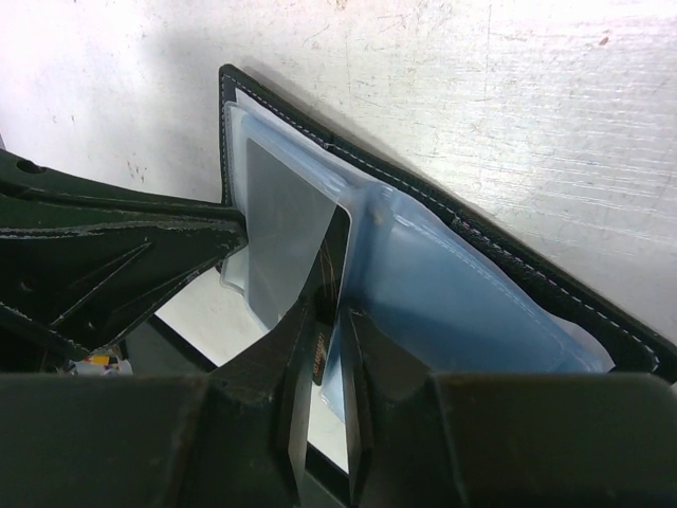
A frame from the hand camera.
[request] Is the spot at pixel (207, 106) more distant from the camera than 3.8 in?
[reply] yes
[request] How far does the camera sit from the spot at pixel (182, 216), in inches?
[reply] Around 6.4 in.
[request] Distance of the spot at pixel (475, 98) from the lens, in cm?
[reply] 9.7 cm, roughly.
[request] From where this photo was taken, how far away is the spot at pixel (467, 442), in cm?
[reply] I'd estimate 3.1 cm.
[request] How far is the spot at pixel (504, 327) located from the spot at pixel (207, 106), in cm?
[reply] The distance is about 14.7 cm.
